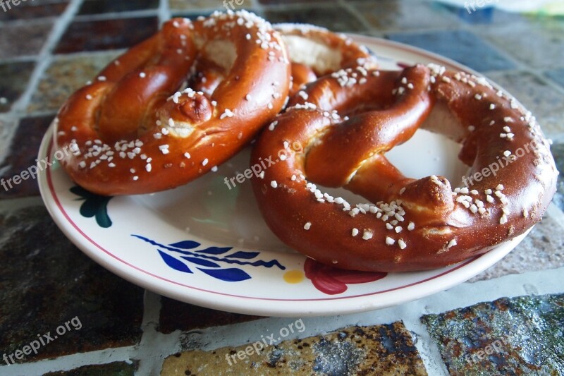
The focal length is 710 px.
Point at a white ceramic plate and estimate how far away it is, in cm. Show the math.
Pixel: (240, 240)
Edges: (74, 240), (522, 237)
Apparent size = sqrt((522 - 74)**2 + (240 - 237)**2) = 448 px
Real size ~ 20.2 cm
Depth = focal length * real size / apparent size = 710 * 20.2 / 448 = 32.0 cm
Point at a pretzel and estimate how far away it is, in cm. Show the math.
Pixel: (393, 196)
Edges: (253, 179), (553, 164)
Apparent size = sqrt((553 - 253)**2 + (179 - 164)**2) = 300 px
Real size ~ 13.8 cm
Depth = focal length * real size / apparent size = 710 * 13.8 / 300 = 32.7 cm
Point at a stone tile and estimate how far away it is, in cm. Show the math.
Pixel: (311, 355)
Edges: (163, 366), (414, 349)
Apparent size = sqrt((414 - 163)**2 + (366 - 349)**2) = 252 px
Real size ~ 10.5 cm
Depth = focal length * real size / apparent size = 710 * 10.5 / 252 = 29.6 cm
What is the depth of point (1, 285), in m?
0.33
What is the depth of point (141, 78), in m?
0.38
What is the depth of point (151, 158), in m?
0.33
